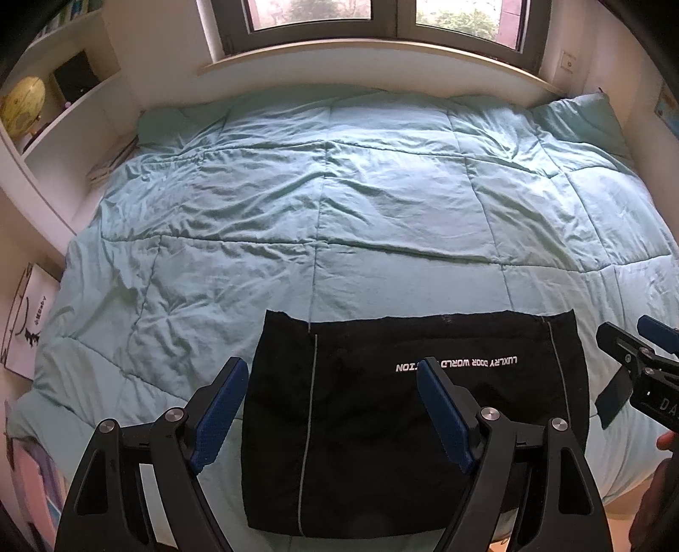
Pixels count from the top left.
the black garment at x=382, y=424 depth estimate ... 11.4 in
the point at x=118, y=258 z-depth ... 20.0 in
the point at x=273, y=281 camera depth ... 18.7 in
